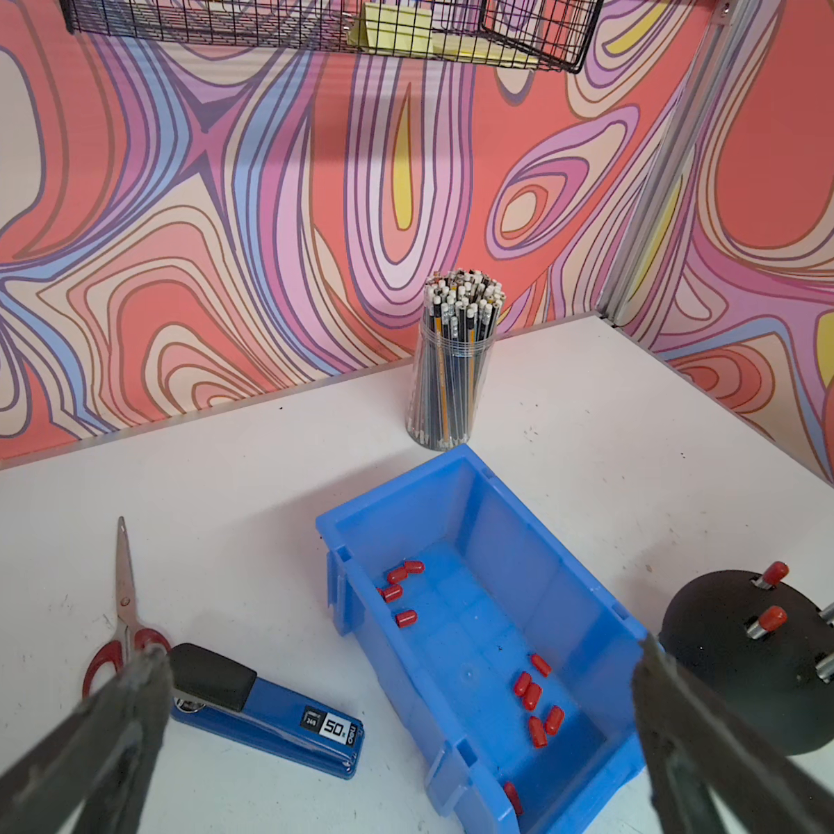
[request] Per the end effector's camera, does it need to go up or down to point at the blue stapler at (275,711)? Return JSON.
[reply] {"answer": "down"}
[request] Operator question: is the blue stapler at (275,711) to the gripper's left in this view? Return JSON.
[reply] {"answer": true}
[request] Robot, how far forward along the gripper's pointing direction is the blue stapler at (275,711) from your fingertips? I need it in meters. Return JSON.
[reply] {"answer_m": 0.136}
